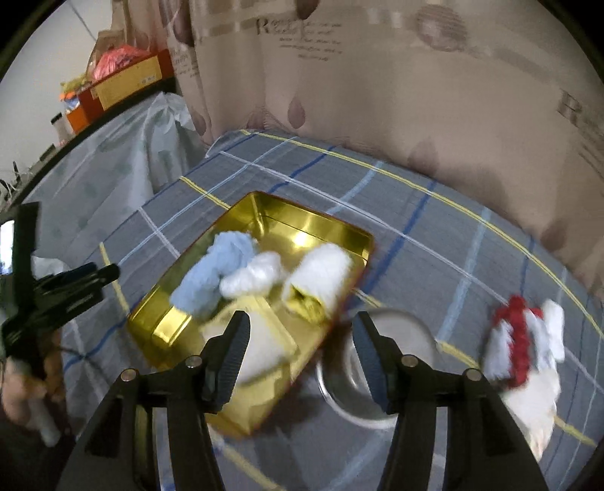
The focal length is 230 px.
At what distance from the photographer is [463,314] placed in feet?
0.717

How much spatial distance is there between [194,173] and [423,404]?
1.654 ft

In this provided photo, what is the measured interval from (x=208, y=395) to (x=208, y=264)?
7.01 inches

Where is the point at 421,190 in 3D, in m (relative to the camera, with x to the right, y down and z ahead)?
(0.197, -0.107, 0.332)

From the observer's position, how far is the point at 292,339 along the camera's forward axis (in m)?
0.203

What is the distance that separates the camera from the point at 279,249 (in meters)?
0.292

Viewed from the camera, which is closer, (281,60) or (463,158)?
(463,158)

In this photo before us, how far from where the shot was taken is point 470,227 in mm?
284

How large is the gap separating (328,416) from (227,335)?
15.0cm

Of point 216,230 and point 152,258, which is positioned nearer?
point 216,230

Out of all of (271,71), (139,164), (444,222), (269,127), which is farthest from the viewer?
(139,164)

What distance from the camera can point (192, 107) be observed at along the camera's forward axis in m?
0.461

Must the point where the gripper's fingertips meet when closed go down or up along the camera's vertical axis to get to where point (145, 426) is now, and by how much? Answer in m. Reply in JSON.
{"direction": "down", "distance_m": 0.020}

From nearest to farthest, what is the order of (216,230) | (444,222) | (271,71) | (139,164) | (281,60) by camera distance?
(216,230)
(444,222)
(281,60)
(271,71)
(139,164)

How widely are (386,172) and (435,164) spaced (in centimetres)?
8.8

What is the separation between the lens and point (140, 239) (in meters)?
0.325

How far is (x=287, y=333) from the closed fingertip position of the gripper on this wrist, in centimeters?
8.2

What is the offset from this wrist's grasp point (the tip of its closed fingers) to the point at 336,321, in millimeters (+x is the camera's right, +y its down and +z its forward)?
(28, 18, 58)

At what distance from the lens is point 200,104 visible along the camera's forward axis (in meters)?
0.447

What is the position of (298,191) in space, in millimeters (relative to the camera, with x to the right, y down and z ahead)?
(-4, -102, 357)

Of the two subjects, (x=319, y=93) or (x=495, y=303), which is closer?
(x=495, y=303)

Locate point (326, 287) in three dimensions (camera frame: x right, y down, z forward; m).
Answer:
(0.023, 0.027, 0.203)

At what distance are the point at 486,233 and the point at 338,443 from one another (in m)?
0.344

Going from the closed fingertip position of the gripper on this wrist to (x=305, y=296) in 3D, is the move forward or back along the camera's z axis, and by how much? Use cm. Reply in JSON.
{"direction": "forward", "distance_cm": 8.2}

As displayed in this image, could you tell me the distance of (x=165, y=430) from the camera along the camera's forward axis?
161 millimetres

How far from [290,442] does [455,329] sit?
20.9cm

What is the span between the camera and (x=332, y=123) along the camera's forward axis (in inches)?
15.67
